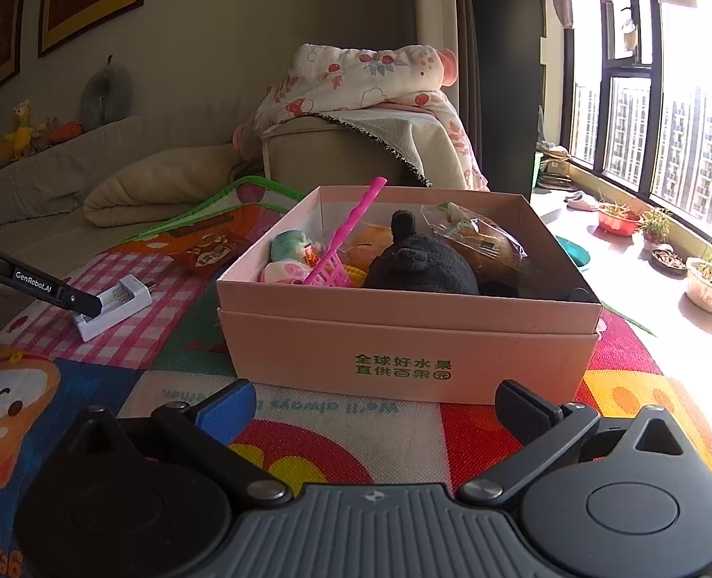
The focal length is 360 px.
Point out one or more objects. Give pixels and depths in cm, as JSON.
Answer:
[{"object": "floral quilt", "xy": [363, 86], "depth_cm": 48.9}, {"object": "pink cardboard box", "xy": [409, 342], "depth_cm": 17.3}, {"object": "wrapped snack", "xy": [477, 238], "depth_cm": 23.0}, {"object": "pink toy", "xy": [348, 226], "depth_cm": 25.5}, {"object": "black plush", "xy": [418, 263], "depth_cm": 18.6}, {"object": "charger", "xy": [115, 305], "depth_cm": 28.1}]

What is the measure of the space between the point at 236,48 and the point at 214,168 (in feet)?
2.542

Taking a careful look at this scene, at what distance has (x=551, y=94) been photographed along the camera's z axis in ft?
9.456

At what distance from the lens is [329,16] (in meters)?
1.021

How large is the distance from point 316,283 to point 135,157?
1.211 m

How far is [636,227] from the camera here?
5.760 feet

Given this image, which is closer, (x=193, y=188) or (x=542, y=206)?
(x=193, y=188)

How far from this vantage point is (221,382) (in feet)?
0.700

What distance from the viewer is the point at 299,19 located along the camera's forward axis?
1.031 meters

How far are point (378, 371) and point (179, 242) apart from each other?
1.143 feet

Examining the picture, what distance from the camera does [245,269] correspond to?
0.698ft

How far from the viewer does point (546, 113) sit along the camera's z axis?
2.991m

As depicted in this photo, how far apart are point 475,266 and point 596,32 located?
11.279 ft

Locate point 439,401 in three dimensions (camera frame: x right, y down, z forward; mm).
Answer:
(45, 61, 190)

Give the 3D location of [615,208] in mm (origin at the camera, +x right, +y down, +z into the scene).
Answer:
(1708, -541, 1949)

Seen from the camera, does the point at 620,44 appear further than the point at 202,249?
Yes

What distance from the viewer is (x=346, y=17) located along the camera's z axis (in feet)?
3.349

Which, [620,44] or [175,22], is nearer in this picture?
[175,22]
